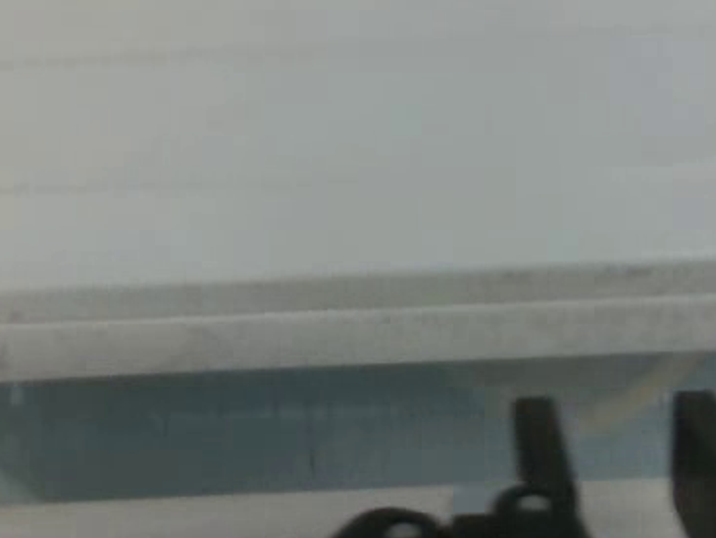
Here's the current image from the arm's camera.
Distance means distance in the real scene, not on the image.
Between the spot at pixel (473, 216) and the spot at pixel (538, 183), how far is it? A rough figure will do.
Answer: 15 millimetres
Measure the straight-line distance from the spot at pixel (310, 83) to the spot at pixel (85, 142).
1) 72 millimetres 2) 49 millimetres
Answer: 2
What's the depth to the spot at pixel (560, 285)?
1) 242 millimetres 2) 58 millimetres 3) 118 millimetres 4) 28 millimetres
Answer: 1
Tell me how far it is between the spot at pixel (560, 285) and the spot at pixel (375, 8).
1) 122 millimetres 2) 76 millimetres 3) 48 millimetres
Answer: 2
